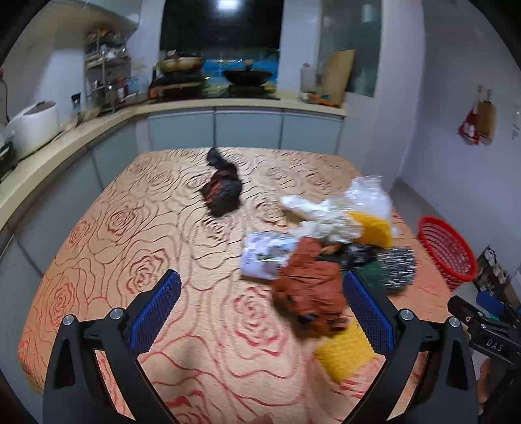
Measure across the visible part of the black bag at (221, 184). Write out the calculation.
Real size ≈ 9.1 cm
Edge pixels: (215, 217), (227, 160)
Size in the image = √((227 - 215)² + (217 - 160)²) = 58 px
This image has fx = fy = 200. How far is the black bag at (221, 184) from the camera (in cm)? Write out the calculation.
Depth = focal length · real size / size in the image = 200 · 9.1 / 58 = 31.4 cm
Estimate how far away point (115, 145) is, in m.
0.645
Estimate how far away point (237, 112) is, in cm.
92.3
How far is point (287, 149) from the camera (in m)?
1.101
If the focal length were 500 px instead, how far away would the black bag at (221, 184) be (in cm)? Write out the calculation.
Depth = focal length · real size / size in the image = 500 · 9.1 / 58 = 78.4 cm
